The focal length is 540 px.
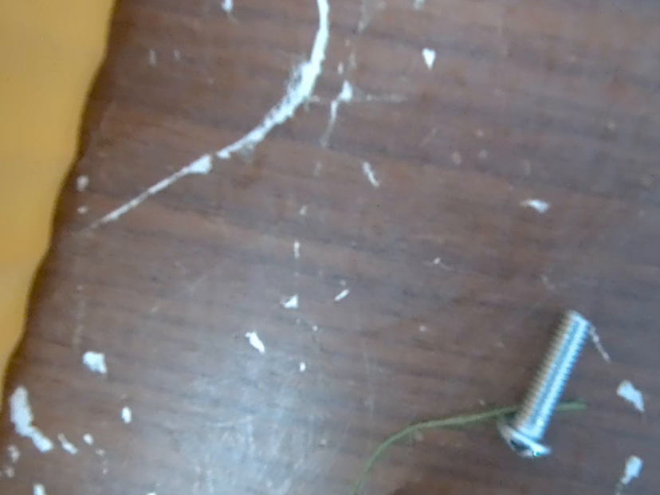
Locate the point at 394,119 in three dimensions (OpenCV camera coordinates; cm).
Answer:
(1.1, -1.9, 8.8)

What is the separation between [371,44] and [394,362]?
0.161 feet

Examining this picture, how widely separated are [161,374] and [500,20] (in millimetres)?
81

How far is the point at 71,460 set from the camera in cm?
10.9

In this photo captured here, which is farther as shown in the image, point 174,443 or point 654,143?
point 174,443

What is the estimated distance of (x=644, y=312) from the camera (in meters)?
0.08

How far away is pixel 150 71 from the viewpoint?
0.10 meters

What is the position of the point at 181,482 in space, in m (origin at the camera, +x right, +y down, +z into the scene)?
(-0.027, 0.042, 0.105)

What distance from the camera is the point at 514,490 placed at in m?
0.09

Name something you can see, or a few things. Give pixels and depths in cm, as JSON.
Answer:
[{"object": "screws", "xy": [548, 383], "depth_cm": 8.4}]

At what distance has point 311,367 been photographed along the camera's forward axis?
0.10m

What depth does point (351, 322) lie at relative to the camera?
93 mm

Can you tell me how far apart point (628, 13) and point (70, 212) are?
9.7cm

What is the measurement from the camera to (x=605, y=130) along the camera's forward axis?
0.08 meters

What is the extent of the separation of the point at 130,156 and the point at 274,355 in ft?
0.13

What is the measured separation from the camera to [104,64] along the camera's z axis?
0.10 meters
